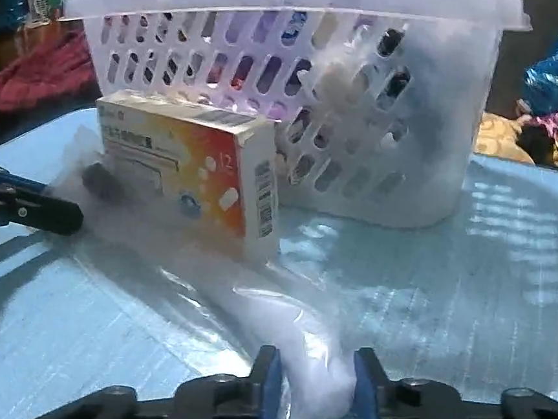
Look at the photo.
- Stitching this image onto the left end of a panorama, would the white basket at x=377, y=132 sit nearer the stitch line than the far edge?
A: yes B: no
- A
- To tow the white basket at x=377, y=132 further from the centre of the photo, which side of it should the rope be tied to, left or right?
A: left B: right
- B
